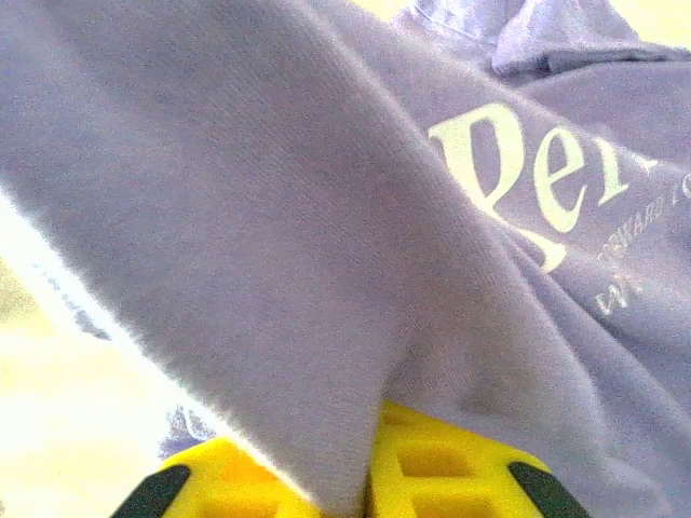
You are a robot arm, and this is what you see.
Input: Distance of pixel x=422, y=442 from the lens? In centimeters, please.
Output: 7.1 cm.
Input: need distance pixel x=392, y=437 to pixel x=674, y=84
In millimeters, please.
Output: 279 mm.
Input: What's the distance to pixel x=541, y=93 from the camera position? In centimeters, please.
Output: 25.8 cm.
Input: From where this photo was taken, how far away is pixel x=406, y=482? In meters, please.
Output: 0.059 m.
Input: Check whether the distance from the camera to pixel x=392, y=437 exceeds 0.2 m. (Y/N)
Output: N.
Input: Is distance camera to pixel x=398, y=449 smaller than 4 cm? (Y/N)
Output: N.
